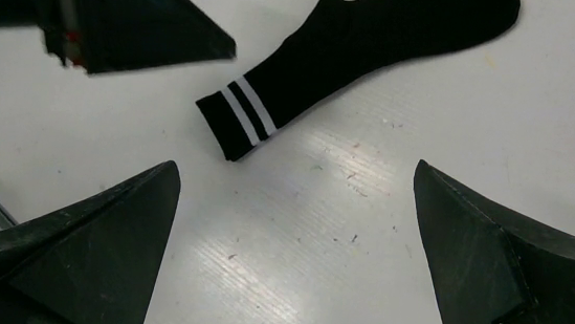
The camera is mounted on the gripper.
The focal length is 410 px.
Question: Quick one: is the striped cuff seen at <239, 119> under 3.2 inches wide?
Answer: Yes

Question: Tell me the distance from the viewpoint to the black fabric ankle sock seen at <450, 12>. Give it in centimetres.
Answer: Around 37.0 centimetres.

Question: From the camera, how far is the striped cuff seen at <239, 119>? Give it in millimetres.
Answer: Roughly 396 millimetres from the viewpoint.

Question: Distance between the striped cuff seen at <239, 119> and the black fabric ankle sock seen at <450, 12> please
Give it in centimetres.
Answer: Somewhere around 21.9 centimetres.

